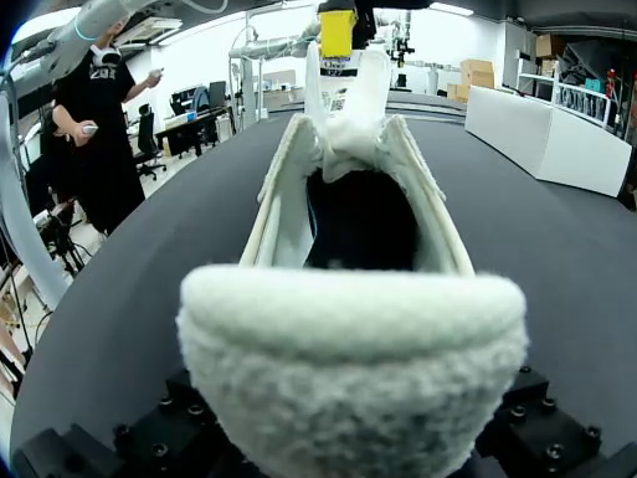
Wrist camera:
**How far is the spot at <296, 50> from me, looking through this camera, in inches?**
The depth is 53.7 inches.

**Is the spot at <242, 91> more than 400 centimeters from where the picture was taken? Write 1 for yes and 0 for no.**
0

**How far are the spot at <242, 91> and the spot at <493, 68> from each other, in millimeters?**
roughly 2062 millimeters

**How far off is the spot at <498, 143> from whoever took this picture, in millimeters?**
Looks like 455 millimeters.

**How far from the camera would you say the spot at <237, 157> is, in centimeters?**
About 48.2 centimeters.

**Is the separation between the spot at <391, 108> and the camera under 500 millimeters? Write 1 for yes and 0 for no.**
0

